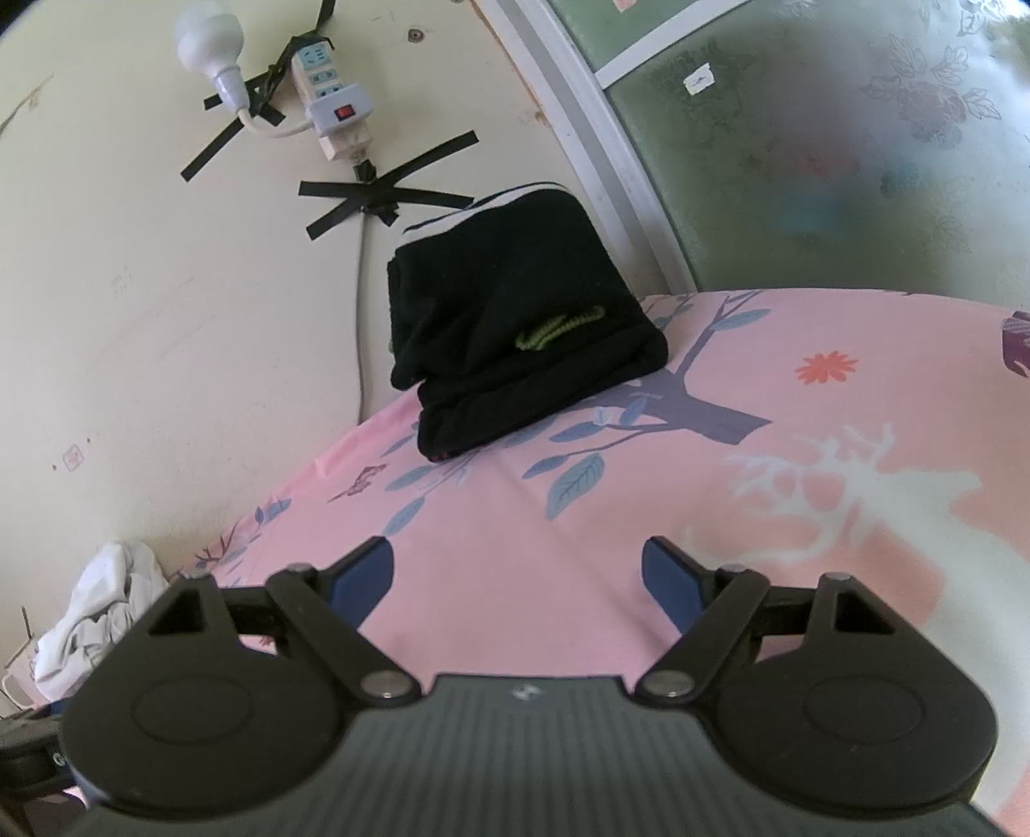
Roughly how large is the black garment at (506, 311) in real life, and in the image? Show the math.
Real size ≈ 17.5 cm
Edge pixels: (395, 357), (615, 267)
Size in pixels = sqrt((615 - 395)^2 + (357 - 267)^2) = 238 px
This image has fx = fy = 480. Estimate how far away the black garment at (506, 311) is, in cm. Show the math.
Distance = focal length * real size / size in pixels = 480 * 17.5 / 238 = 35.3 cm
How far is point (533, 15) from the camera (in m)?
0.420
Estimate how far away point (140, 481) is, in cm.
43.4
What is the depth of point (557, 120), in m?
0.534
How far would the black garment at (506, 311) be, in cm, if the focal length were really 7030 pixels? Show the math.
Distance = focal length * real size / size in pixels = 7030 * 17.5 / 238 = 516.9 cm
